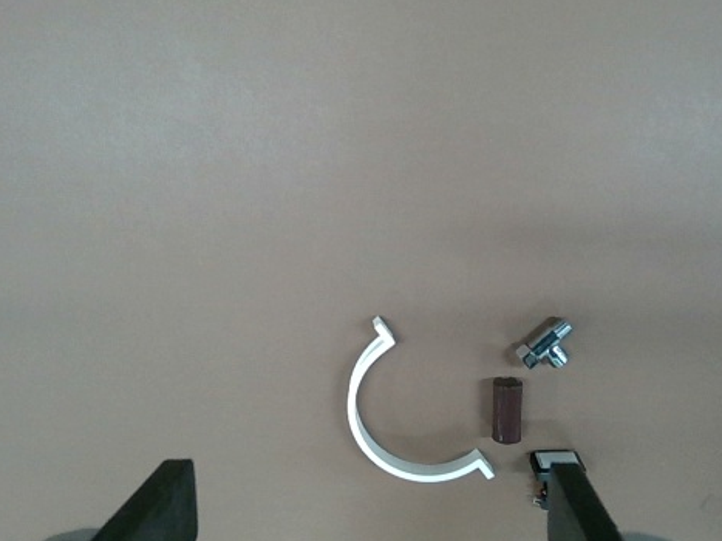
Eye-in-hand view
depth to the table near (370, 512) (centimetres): 63
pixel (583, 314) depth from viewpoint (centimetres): 59
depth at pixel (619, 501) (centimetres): 62
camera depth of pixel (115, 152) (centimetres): 58
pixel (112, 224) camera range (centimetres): 59
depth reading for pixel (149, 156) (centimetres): 58
